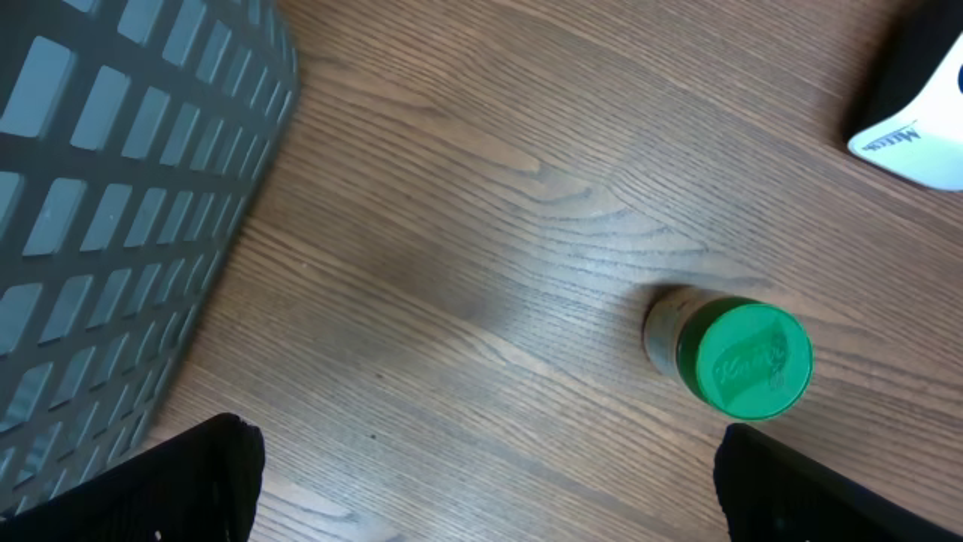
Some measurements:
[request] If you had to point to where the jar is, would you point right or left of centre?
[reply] right
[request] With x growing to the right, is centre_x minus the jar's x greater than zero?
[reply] no
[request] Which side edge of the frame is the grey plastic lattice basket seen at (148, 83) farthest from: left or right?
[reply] right
